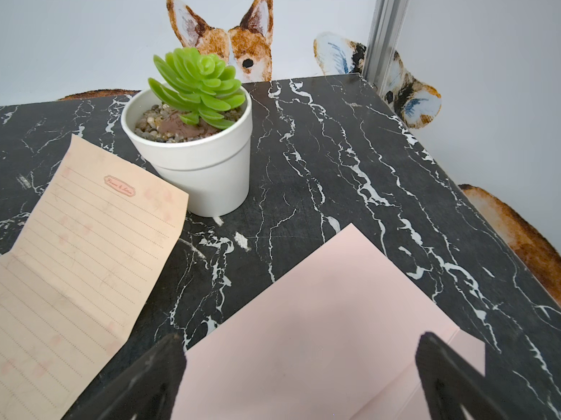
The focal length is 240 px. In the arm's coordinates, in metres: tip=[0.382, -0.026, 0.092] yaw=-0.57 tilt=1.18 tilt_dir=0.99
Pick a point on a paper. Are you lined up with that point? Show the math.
Paper: pixel (56, 299)
Going straight down, the gripper lands at: (298, 377)
Offset right in the picture ≈ -0.176 m
Offset up in the picture ≈ 0.041 m
Picture right, in the arm's axes = (cos(yaw), sin(yaw)) = (cos(-0.57), sin(-0.57)) = (0.842, -0.540)
Picture up, in the arm's axes = (-sin(yaw), cos(yaw)) = (0.540, 0.842)
Move = offset right × picture right + offset up × picture up = -0.176 × (0.842, -0.540) + 0.041 × (0.540, 0.842) = (-0.126, 0.130) m
New position = tip + move = (0.382, -0.026) + (-0.126, 0.130) = (0.256, 0.104) m
Length of the move = √((-0.126)² + 0.130²) = 0.181 m
Lined up (within 0.02 m)? 0.181 ≥ 0.02, so no
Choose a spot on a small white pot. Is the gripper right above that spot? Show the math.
Small white pot: pixel (204, 166)
Going straight down, the gripper lands at: (298, 377)
Offset right in the picture ≈ -0.069 m
Offset up in the picture ≈ 0.107 m
Picture right, in the arm's axes = (cos(yaw), sin(yaw)) = (cos(-0.57), sin(-0.57)) = (0.842, -0.540)
Picture up, in the arm's axes = (-sin(yaw), cos(yaw)) = (0.540, 0.842)
Move = offset right × picture right + offset up × picture up = -0.069 × (0.842, -0.540) + 0.107 × (0.540, 0.842) = (0.000, 0.127) m
New position = tip + move = (0.382, -0.026) + (0.000, 0.127) = (0.382, 0.101) m
Length of the move = √(0.000² + 0.127²) = 0.127 m
Lined up (within 0.02 m)? 0.127 ≥ 0.02, so no
